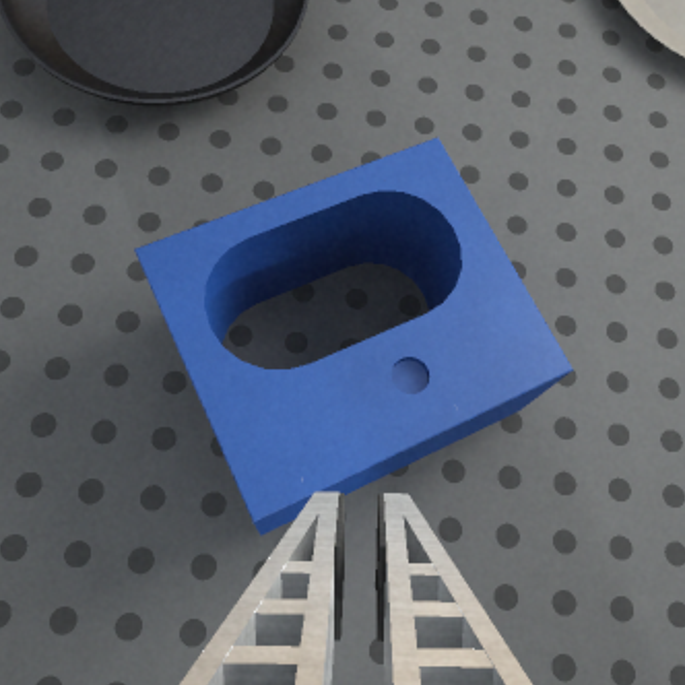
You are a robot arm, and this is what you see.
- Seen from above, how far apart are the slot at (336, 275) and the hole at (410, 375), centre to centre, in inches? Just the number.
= 1.6
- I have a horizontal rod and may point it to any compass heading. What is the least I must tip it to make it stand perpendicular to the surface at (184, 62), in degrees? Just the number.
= 90
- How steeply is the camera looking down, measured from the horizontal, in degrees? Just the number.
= 70
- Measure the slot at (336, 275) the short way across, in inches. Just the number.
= 1.9
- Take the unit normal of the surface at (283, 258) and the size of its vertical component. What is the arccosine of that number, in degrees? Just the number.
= 90
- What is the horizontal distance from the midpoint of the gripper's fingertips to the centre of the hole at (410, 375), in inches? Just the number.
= 2.5
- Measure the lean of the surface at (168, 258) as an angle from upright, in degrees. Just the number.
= 90
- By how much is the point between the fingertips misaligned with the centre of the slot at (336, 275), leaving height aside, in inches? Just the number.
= 3.6
